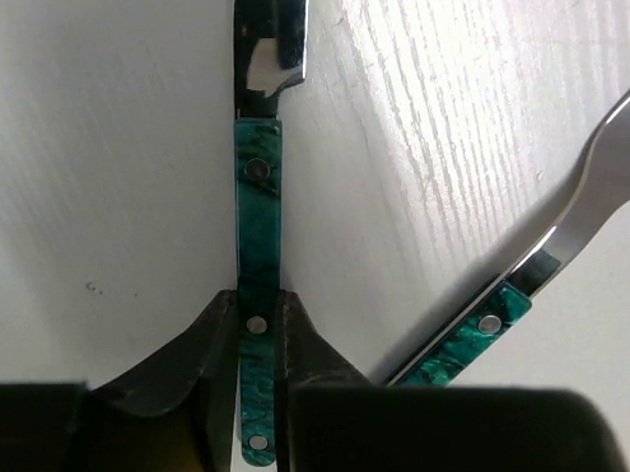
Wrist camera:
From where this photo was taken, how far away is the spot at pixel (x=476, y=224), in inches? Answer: Approximately 5 in.
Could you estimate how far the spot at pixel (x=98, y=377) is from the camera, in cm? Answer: Approximately 15 cm.
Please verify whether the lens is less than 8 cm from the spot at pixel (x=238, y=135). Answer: no
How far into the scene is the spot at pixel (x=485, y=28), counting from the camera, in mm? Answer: The spot at pixel (x=485, y=28) sits about 117 mm away.
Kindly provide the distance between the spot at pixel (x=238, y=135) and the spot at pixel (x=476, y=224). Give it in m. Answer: ~0.07 m
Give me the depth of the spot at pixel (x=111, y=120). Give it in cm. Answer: It's 12 cm away.
